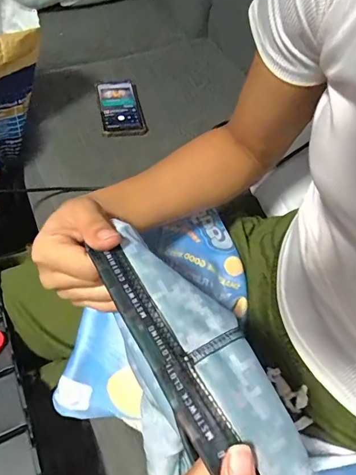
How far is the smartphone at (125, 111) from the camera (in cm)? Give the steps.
Opposite edges: (122, 81), (122, 135)
Real size parallel to the image plane ≈ 10.5 cm
Apparent size = 135 - 81 = 54 px
Focal length ≈ 390 px
Distance = focal length · real size / apparent size = 390 · 10.5 / 54 = 75.8 cm
